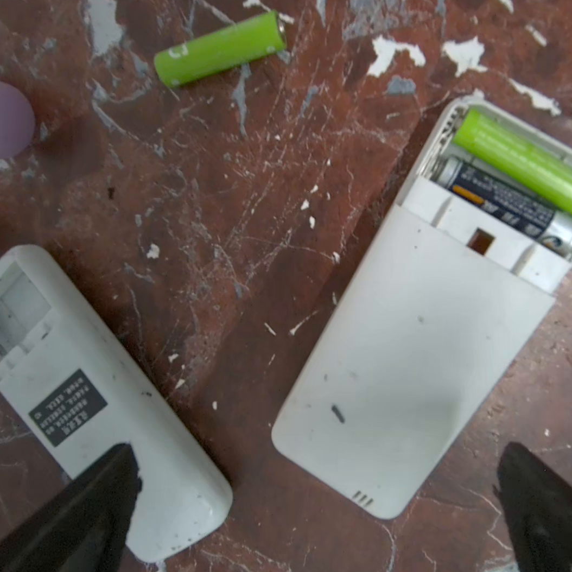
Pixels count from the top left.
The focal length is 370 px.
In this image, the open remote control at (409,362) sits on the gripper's right.
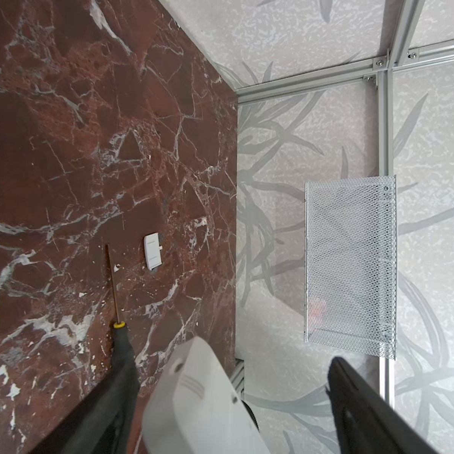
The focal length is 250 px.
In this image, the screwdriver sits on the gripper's left.
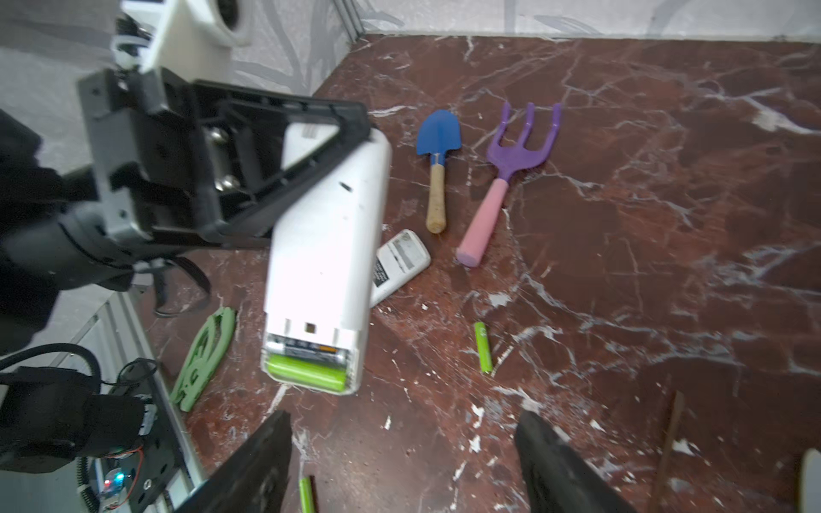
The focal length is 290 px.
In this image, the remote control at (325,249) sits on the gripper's left.
